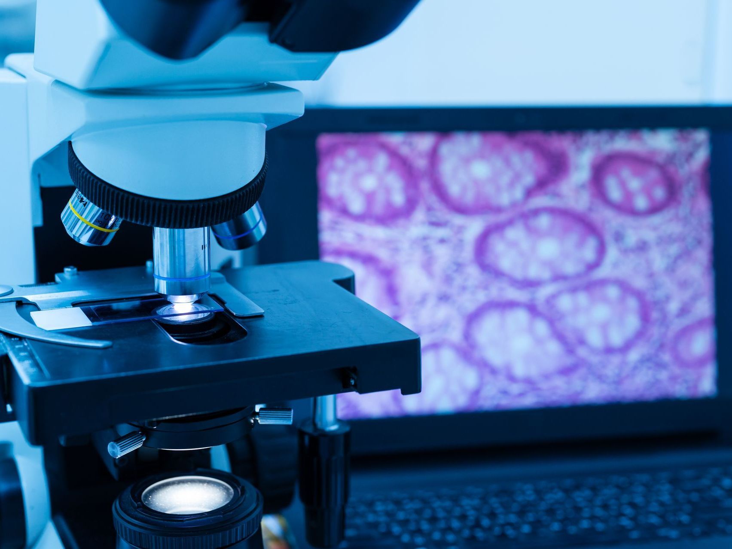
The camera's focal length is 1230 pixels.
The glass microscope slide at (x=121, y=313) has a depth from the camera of 50.3 cm.
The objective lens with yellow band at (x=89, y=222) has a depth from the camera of 47.8 cm.
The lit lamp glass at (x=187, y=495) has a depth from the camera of 50.1 cm.
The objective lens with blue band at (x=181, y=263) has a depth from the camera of 47.8 cm.
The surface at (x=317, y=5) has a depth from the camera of 40.4 cm.
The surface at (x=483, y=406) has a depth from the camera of 75.0 cm.
